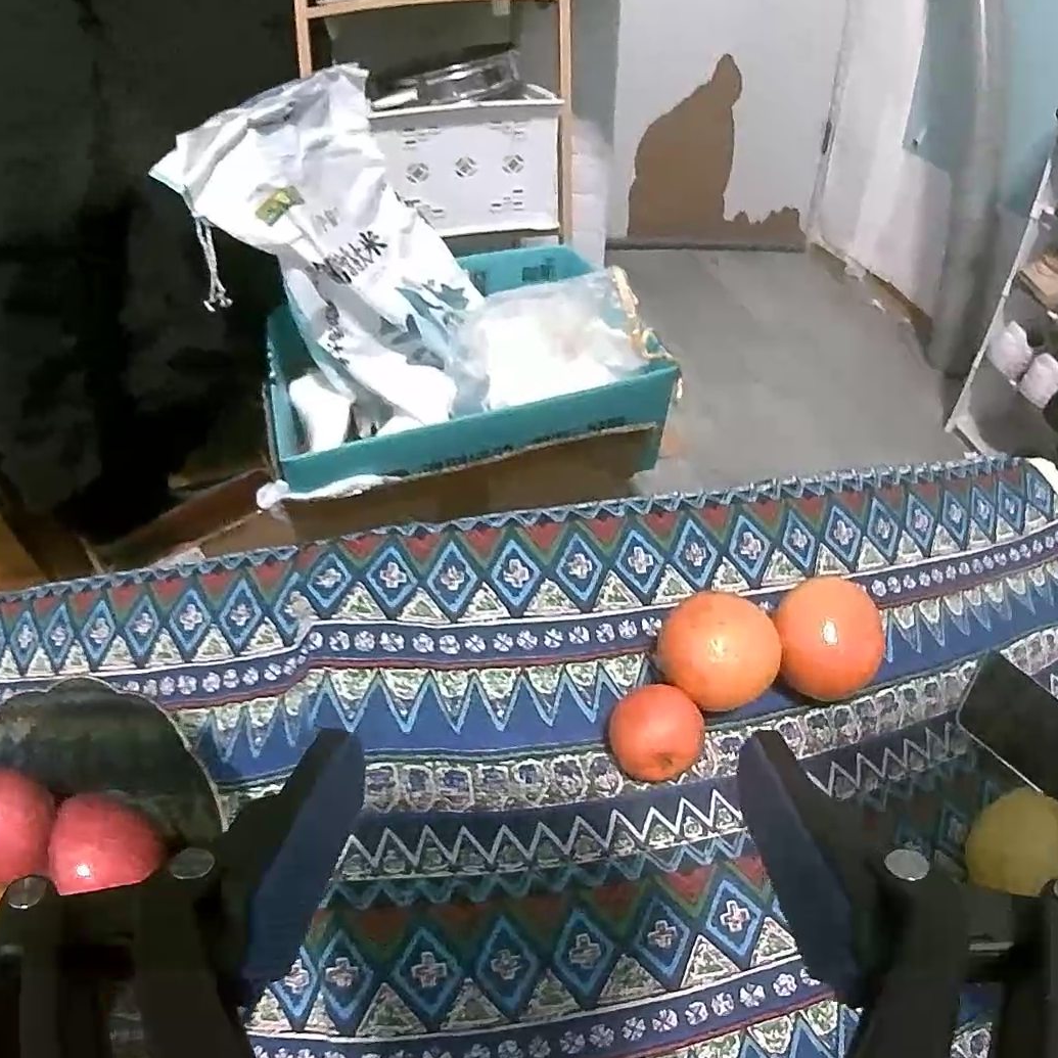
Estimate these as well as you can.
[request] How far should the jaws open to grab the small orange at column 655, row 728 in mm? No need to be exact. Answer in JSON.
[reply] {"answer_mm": 45}
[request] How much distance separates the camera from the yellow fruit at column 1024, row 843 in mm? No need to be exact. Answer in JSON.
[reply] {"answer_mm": 215}
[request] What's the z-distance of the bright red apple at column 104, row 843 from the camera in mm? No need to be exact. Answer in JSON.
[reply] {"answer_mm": 212}
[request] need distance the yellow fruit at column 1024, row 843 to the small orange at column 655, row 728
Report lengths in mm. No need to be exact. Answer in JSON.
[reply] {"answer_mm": 200}
